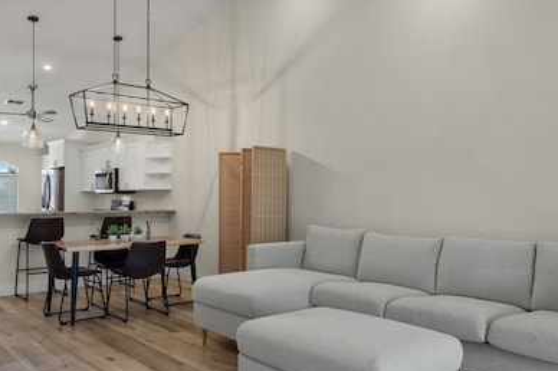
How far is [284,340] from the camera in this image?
2.38 m

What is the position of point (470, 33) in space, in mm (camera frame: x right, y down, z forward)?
(1569, -1238, 4052)

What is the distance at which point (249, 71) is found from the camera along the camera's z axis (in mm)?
6088

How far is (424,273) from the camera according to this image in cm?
383

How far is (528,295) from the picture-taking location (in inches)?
130

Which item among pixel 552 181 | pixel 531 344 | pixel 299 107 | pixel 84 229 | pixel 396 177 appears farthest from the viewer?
pixel 84 229

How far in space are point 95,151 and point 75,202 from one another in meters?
1.21

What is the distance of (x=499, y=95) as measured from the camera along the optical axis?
12.7 feet

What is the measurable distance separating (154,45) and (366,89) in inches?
150

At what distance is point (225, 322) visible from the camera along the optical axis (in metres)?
3.72

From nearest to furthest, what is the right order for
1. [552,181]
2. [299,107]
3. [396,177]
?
[552,181] → [396,177] → [299,107]

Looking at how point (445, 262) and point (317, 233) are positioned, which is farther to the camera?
point (317, 233)

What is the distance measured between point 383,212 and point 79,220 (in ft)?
13.3

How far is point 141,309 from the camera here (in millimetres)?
5171

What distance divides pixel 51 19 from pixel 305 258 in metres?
4.35

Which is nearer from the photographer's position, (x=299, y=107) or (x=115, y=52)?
(x=299, y=107)

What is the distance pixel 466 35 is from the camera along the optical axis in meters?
4.07

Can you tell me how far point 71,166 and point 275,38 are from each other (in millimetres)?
5939

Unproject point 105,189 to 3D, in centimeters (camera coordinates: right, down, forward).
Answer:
(-310, 7, 867)

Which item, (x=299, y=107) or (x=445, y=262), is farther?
(x=299, y=107)

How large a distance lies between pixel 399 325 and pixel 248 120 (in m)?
4.02

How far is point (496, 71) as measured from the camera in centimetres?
389

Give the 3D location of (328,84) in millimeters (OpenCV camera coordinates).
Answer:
(519, -1062, 5164)
